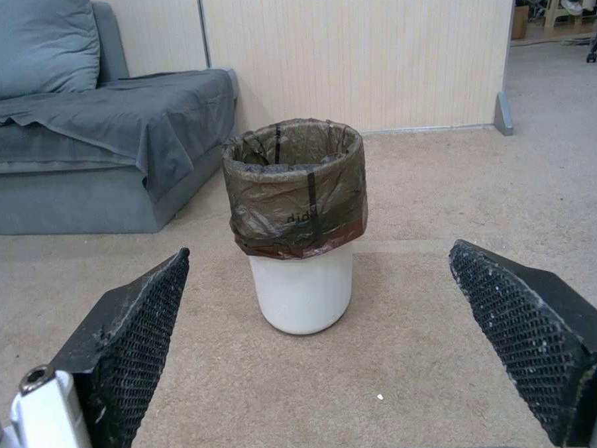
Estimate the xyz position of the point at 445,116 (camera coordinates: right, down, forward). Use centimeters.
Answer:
(66.5, -36.5, 146.3)

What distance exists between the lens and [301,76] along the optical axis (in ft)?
4.709

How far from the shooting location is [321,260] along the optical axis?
542mm

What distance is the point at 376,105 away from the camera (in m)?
1.459

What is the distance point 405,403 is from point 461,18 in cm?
123.9

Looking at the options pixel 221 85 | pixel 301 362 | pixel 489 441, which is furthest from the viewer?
pixel 221 85

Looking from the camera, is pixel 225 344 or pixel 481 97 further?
pixel 481 97

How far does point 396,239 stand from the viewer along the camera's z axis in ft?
2.578

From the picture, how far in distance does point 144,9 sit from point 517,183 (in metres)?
1.537

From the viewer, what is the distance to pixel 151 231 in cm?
103.9

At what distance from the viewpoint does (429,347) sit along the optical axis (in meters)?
0.531

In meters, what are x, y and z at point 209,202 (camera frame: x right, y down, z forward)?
(-0.322, -0.058, 1.167)

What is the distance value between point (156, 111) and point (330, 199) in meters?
0.629

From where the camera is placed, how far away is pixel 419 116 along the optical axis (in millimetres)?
1469

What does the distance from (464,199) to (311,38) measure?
2.627ft

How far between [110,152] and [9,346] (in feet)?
1.310

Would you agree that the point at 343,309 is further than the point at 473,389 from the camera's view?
Yes

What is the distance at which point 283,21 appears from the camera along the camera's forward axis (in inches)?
52.97

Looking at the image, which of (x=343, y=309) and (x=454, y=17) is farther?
(x=454, y=17)

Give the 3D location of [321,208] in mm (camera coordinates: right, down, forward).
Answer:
(29, -14, 402)

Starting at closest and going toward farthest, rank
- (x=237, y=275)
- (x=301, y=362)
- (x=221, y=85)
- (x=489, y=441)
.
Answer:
(x=489, y=441), (x=301, y=362), (x=237, y=275), (x=221, y=85)

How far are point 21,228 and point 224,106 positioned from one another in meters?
0.797

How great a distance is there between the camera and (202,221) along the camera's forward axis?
1.060 m
